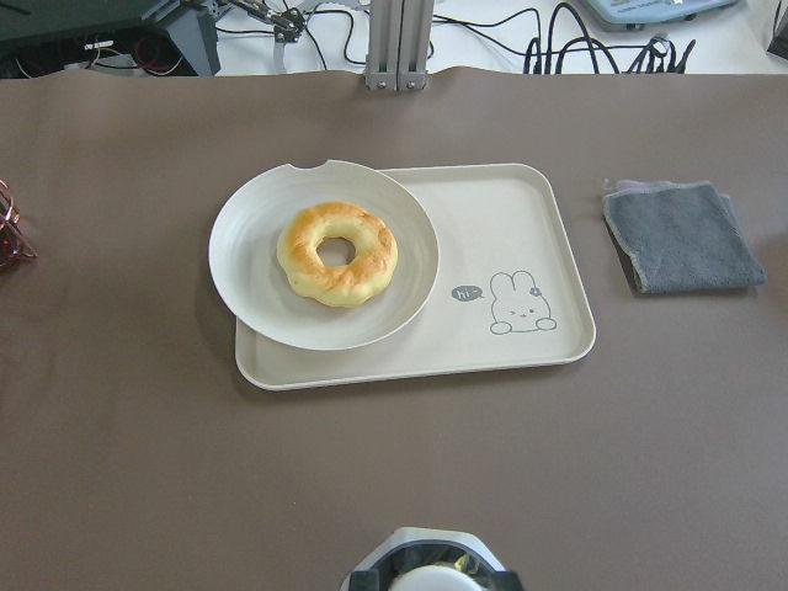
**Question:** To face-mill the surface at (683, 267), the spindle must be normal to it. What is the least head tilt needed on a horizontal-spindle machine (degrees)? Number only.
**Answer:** 89

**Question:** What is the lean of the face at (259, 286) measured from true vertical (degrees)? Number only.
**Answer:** 80

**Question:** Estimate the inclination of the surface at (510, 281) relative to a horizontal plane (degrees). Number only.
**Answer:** 0

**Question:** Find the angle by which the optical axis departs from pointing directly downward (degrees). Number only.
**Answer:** 29

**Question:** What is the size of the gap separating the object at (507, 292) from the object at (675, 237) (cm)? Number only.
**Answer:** 4.6

